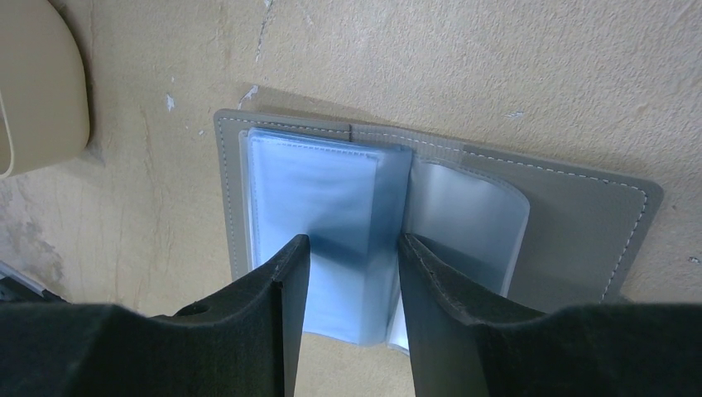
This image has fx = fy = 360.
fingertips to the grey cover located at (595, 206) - 8.8 cm
